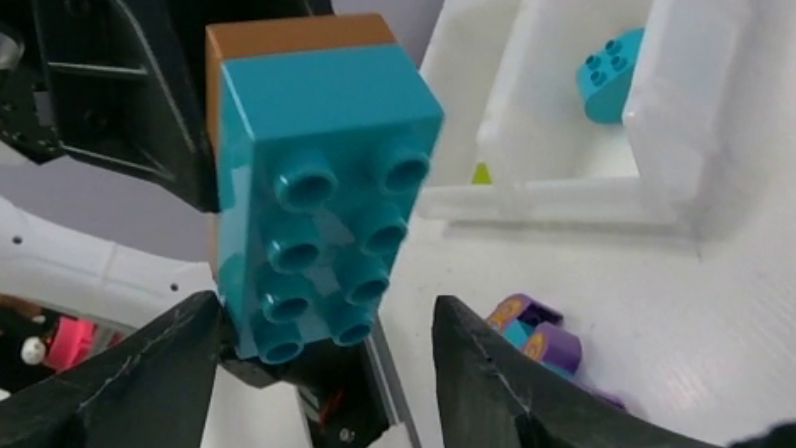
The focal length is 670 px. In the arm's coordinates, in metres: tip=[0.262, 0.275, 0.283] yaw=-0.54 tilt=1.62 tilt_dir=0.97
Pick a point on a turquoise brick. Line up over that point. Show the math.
Turquoise brick: at (326, 185)
Spot straight below the gripper: (323, 306)
Offset right in the picture ≈ 0.041 m
Offset up in the picture ≈ -0.015 m, ignoring height (the point only appears above the landing spot because of the viewpoint)
Picture right, in the arm's axes = (cos(yaw), sin(yaw)) = (cos(-0.54), sin(-0.54)) = (0.858, -0.514)
Picture up, in the arm's axes = (-sin(yaw), cos(yaw)) = (0.514, 0.858)
Move = offset right × picture right + offset up × picture up = 0.041 × (0.858, -0.514) + (-0.015) × (0.514, 0.858) = (0.027, -0.034) m
Goal = tip + move = (0.262, 0.275) + (0.027, -0.034) = (0.289, 0.241) m
Length of the move = √(0.027² + (-0.034)²) = 0.043 m
Already lined up (within 0.02 m)? 0.043 ≥ 0.02, so no
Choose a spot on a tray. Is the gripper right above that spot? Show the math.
Tray: at (674, 75)
Spot straight below the gripper: (323, 306)
Offset right in the picture ≈ 0.044 m
Offset up in the picture ≈ 0.227 m
Picture right, in the arm's axes = (cos(yaw), sin(yaw)) = (cos(-0.54), sin(-0.54)) = (0.858, -0.514)
Picture up, in the arm's axes = (-sin(yaw), cos(yaw)) = (0.514, 0.858)
Move = offset right × picture right + offset up × picture up = 0.044 × (0.858, -0.514) + 0.227 × (0.514, 0.858) = (0.154, 0.172) m
Goal = tip + move = (0.262, 0.275) + (0.154, 0.172) = (0.416, 0.447) m
Length of the move = √(0.154² + 0.172²) = 0.231 m
Lined up (within 0.02 m)? 0.231 ≥ 0.02, so no
